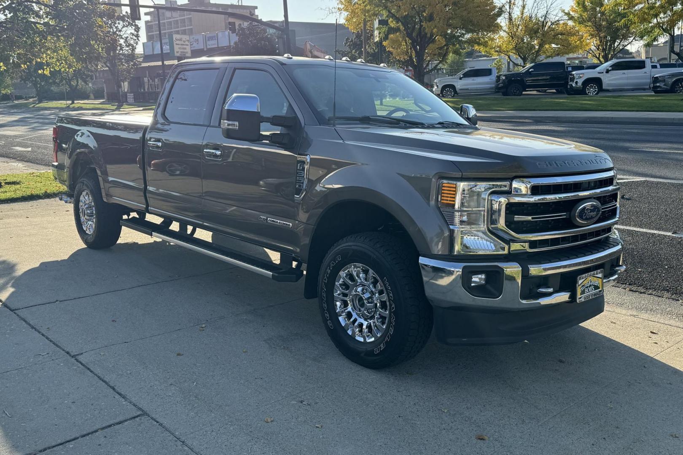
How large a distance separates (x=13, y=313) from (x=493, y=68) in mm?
36005

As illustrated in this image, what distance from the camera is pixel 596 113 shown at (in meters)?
22.7

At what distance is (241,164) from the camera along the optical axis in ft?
16.4

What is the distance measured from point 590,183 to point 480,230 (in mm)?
874

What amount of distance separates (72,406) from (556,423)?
2.71 m

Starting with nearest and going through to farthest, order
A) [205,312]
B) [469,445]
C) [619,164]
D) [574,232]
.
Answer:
[469,445], [574,232], [205,312], [619,164]

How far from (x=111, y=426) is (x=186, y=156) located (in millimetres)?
2769

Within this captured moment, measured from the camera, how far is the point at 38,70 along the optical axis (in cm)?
1733

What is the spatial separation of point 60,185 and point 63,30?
4.92 m

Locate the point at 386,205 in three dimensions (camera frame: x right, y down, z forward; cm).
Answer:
(27, -13, 389)

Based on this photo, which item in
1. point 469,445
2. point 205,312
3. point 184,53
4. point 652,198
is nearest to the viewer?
point 469,445

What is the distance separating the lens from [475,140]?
4121 mm

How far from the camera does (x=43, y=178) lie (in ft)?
42.9

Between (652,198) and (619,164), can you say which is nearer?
(652,198)

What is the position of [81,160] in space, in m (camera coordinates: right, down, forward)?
(-2.98, -0.77, 7.30)

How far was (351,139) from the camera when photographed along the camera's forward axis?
4301 millimetres

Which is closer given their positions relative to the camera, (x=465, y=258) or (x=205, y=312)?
(x=465, y=258)

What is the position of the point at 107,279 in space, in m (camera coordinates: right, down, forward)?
(-2.26, 0.50, 6.16)

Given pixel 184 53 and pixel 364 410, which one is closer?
pixel 364 410

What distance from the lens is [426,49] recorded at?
36.3 meters

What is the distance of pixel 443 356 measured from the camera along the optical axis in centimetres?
443

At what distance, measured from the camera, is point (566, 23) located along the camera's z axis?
1916 inches

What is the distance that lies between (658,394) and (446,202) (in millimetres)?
1739
